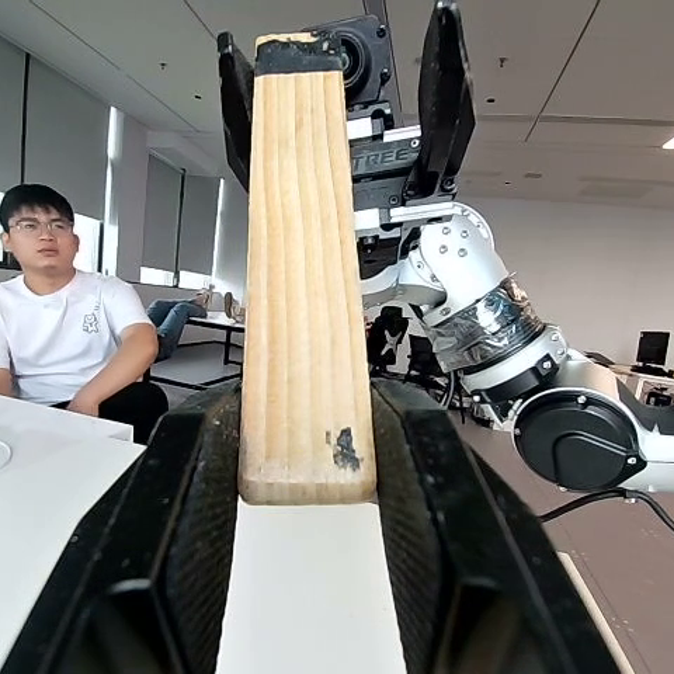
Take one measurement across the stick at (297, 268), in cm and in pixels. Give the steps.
Physical size ≈ 2.8 cm
Endpoints: (247, 268), (357, 268)
Size in pixels = 357 − 247 = 110 px
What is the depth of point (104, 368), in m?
1.145
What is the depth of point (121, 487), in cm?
6.1
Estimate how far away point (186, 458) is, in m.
0.064
